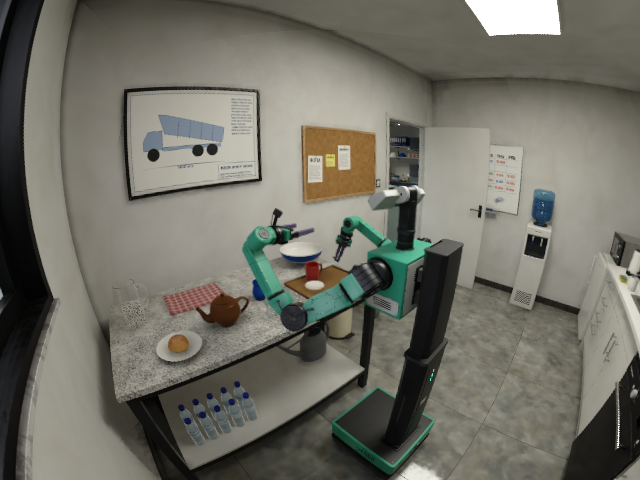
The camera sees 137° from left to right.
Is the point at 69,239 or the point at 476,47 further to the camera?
the point at 476,47

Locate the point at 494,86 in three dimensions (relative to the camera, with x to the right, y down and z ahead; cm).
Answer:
(212.6, -187.0, 239.3)

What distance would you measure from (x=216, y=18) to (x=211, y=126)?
2.542 feet

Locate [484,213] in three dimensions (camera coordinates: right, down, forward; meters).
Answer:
(1.928, -0.311, 2.717)

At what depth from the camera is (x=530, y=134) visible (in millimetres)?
2245

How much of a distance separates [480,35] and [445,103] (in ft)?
5.037

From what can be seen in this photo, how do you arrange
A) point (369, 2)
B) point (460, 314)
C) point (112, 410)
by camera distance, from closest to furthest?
point (112, 410), point (369, 2), point (460, 314)

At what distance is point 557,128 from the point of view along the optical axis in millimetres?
1963

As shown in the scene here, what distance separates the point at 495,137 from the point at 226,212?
308.4cm

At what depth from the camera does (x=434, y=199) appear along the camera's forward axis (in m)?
3.221

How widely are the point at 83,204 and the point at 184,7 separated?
1.328 meters

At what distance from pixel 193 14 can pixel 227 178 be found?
3.765 feet

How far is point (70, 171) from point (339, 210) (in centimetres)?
205.3

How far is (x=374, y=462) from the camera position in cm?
100.0

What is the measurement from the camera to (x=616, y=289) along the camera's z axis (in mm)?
1074

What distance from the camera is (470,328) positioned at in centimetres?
227.1

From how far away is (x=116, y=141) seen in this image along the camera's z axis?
42.99 inches

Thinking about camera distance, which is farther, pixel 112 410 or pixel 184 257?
pixel 184 257

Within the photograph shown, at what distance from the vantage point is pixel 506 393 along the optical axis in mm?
1425

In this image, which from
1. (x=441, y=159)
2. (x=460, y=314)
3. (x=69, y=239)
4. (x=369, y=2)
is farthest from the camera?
(x=441, y=159)

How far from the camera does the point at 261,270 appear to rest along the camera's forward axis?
867 mm

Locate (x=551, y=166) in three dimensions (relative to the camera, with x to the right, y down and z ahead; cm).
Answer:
(262.1, -83.2, 214.5)

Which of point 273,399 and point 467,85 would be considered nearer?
point 273,399
